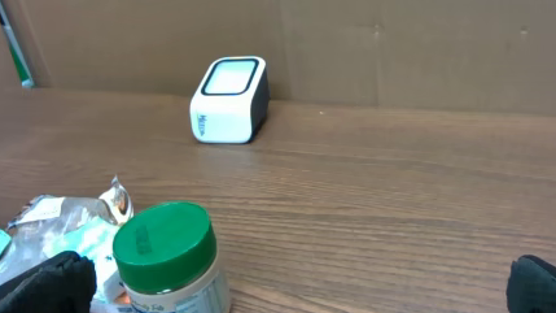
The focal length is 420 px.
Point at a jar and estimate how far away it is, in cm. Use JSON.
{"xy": [166, 256], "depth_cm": 26.2}
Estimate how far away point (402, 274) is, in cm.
33.8
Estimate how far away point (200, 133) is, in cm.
58.3
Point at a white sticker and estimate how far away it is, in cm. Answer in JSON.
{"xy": [46, 211], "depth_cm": 40.3}
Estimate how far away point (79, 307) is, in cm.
9.1
